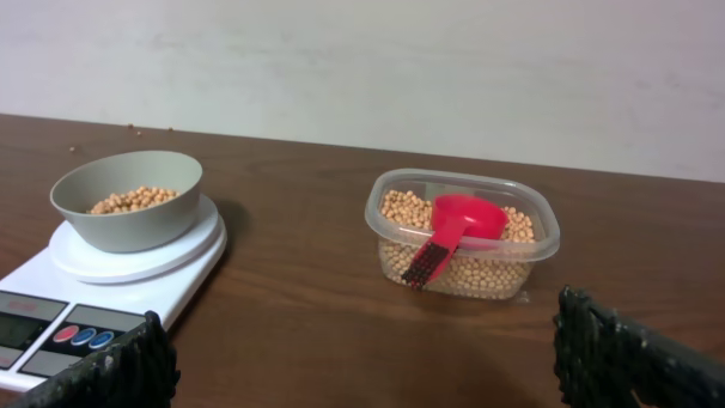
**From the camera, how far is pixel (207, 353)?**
28.4 cm

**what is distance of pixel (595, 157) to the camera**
57.9 cm

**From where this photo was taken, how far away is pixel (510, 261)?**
29.7 cm

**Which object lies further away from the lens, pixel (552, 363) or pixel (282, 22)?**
pixel (282, 22)

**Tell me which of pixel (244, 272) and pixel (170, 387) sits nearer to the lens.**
pixel (170, 387)

